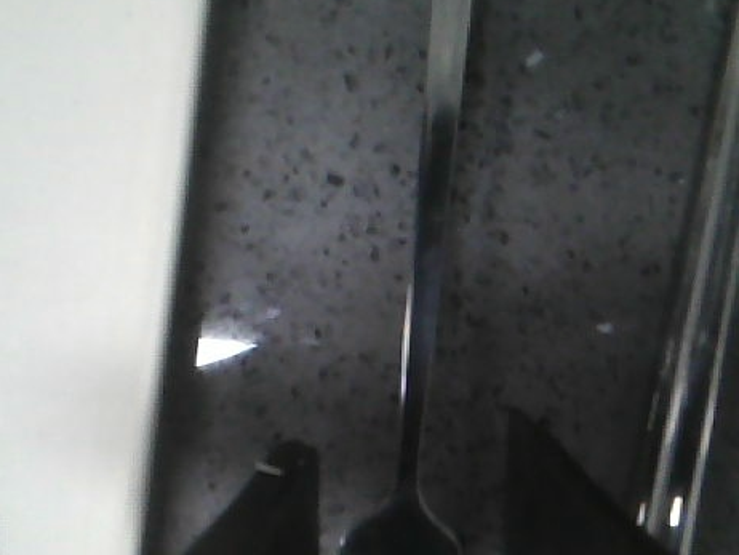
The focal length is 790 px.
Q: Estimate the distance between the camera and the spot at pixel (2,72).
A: Around 15.7 cm.
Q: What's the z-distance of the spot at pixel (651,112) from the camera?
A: Close to 15.8 cm.
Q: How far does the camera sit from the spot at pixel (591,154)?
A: I'd say 15.9 cm.
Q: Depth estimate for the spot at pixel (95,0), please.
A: 15.6 cm.
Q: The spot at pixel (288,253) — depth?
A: The depth is 16.1 cm.
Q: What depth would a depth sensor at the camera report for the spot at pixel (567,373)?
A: It's 16.2 cm away.
